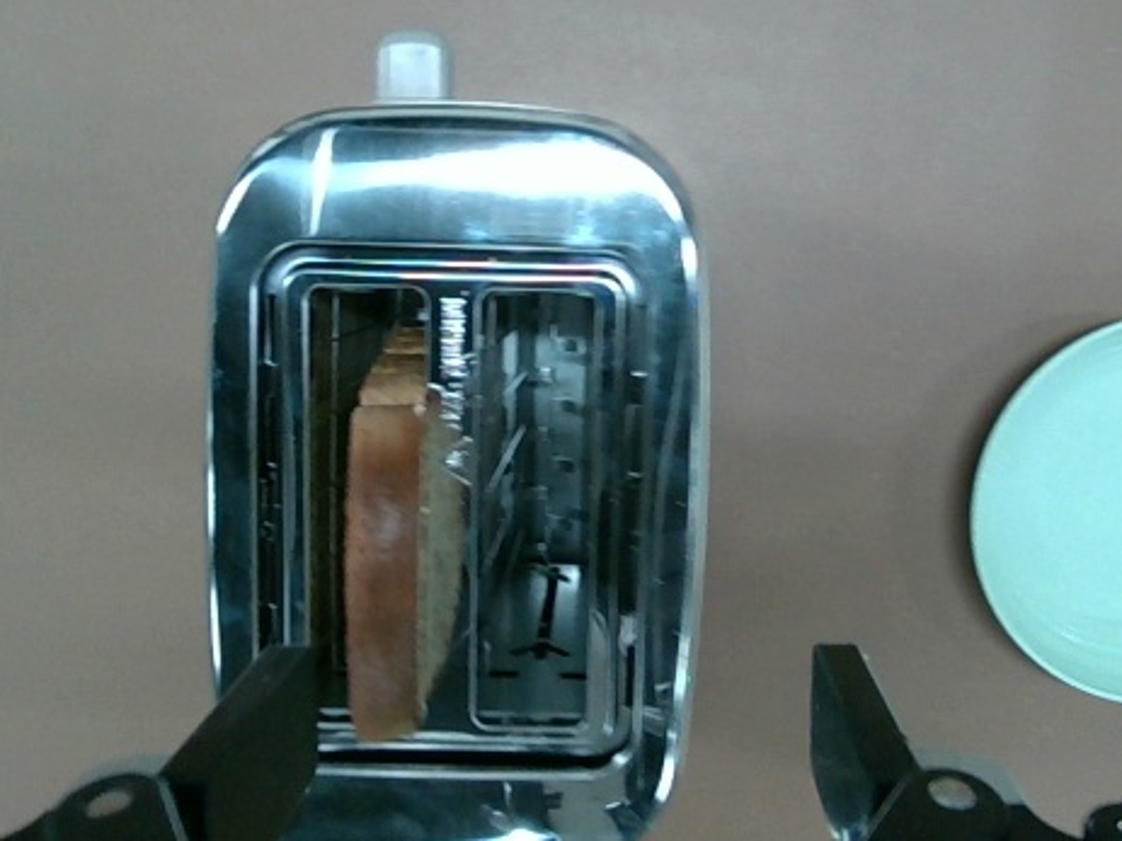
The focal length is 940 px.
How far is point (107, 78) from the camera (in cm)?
45.1
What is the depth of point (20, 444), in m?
0.466
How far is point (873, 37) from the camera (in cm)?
45.7
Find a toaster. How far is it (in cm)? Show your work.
Pixel: (640, 212)
Endpoints: (207, 462), (706, 462)
Size in the image = 706 - 207 = 499 px
True size: about 15.3 cm
Depth = focal length * true size / size in the image = 940 * 15.3 / 499 = 28.8 cm
